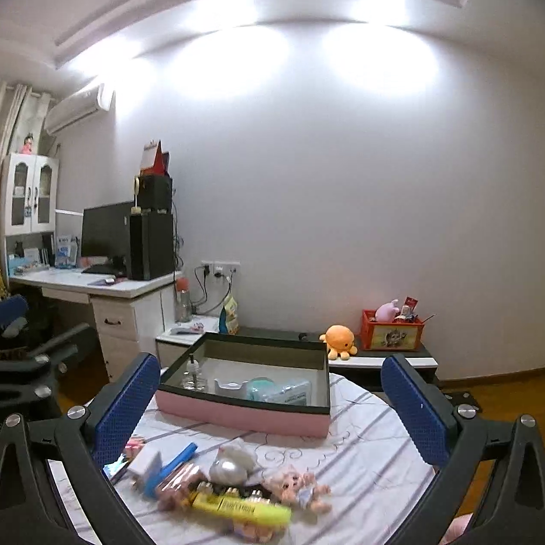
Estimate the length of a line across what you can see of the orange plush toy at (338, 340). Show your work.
Actual span ≈ 18.5 cm
Endpoints: (331, 325), (347, 360)
Span in pixels = √((347 - 331)² + (360 - 325)²) = 38 px
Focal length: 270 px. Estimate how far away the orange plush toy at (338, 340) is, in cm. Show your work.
Depth = focal length × actual span / span in pixels = 270 × 18.5 / 38 = 131.4 cm
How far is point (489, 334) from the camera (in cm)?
131.2
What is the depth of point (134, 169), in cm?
155.8
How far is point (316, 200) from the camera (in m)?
1.39
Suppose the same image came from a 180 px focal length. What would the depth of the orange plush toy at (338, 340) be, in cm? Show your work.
Depth = focal length × actual span / span in pixels = 180 × 18.5 / 38 = 87.6 cm
